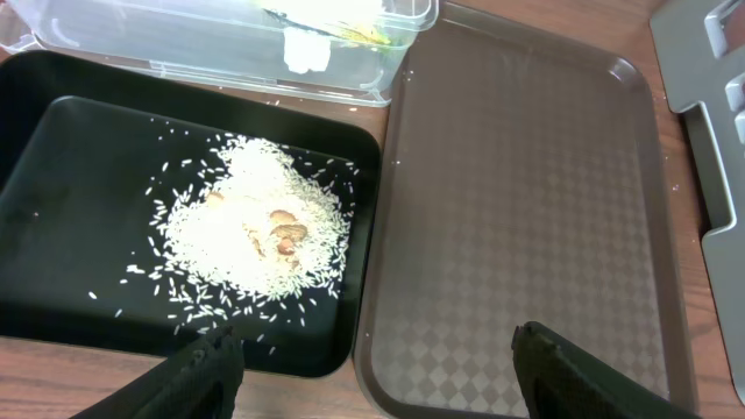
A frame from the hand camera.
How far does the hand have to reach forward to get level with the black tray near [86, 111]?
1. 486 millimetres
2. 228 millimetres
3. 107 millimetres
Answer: 2
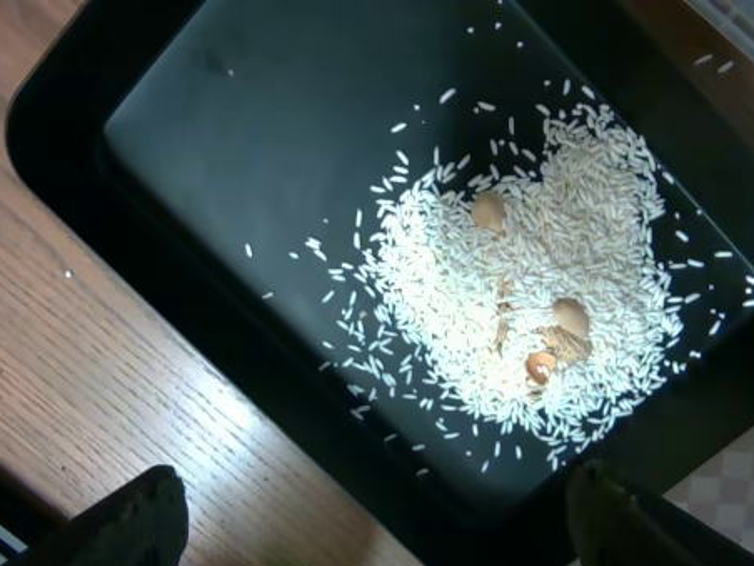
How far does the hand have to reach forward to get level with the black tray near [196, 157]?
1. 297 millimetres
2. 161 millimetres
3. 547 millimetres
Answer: 2
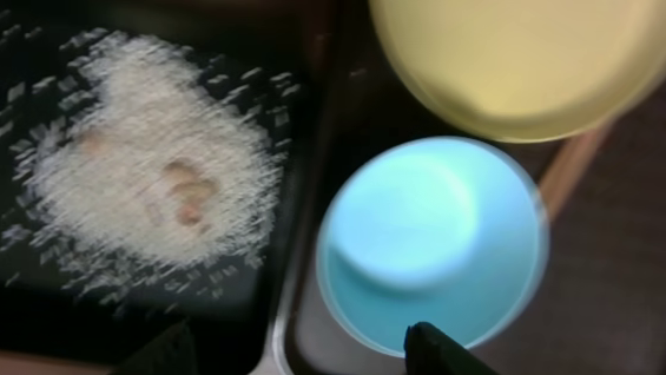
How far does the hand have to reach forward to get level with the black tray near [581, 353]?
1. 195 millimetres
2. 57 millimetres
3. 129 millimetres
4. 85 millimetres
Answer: 3
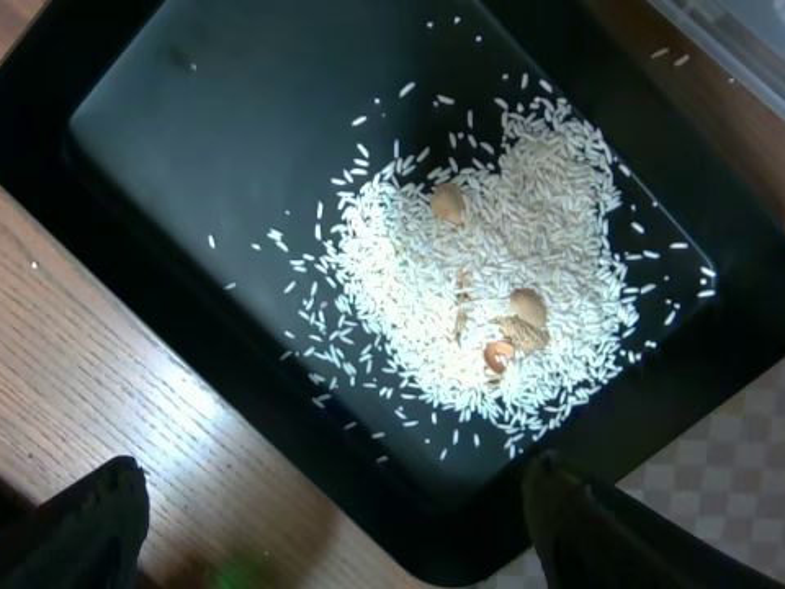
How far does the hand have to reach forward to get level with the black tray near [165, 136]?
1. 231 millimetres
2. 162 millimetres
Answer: 2
